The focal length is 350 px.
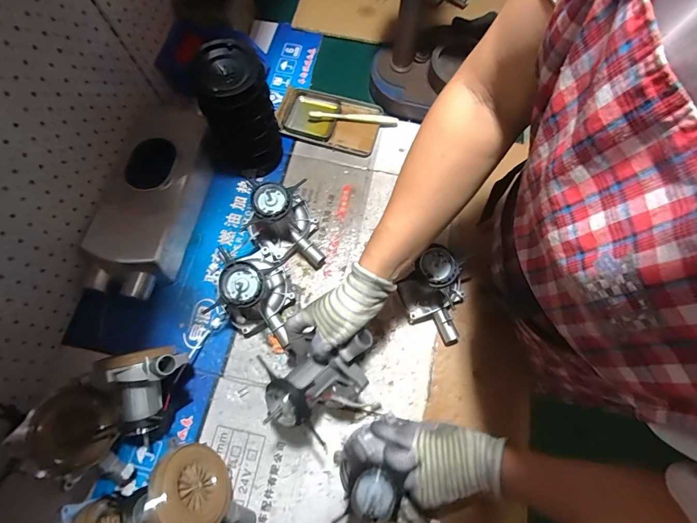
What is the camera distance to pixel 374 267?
383mm

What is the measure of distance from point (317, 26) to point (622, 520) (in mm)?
956

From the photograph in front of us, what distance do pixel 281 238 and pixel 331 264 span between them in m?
0.096

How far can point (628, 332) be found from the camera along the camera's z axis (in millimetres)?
184

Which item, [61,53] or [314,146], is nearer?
[61,53]

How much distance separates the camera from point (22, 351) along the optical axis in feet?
1.605

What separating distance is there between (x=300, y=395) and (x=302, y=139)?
0.494m

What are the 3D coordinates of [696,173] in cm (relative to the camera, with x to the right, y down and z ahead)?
(15.6, -4.0, 15.6)

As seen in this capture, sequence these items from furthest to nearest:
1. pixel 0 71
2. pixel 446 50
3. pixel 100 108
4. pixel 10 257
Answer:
pixel 446 50 > pixel 100 108 > pixel 10 257 > pixel 0 71

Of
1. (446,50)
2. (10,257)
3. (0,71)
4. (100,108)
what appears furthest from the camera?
(446,50)

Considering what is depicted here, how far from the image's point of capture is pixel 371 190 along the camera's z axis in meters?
0.657

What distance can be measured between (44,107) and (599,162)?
2.039 ft

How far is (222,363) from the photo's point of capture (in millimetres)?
552

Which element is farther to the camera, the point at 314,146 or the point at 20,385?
the point at 314,146

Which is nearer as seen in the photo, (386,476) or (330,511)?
(386,476)

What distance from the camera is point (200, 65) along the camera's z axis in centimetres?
49.4

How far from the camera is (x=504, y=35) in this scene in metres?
0.270

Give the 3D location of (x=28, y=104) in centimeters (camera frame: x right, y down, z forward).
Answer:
(-40.6, -19.9, 44.0)

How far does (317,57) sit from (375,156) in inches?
11.12

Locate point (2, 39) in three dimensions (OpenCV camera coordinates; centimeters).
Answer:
(-39.9, -25.5, 40.0)

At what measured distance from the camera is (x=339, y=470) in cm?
50.5

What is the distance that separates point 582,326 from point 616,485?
0.766ft

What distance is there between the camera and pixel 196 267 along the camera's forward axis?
23.77 inches
